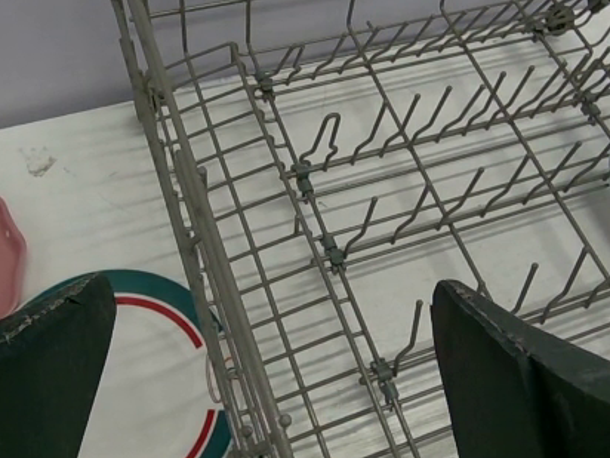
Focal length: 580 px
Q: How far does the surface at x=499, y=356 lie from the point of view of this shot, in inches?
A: 4.0in.
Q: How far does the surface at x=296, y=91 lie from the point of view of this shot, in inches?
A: 23.2in.
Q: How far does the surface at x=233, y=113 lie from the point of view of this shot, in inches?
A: 22.2in.
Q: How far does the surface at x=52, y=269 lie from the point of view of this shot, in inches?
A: 19.2in.
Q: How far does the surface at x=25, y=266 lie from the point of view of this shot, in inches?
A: 19.1in.
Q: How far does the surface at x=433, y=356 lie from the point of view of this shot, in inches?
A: 18.6in.
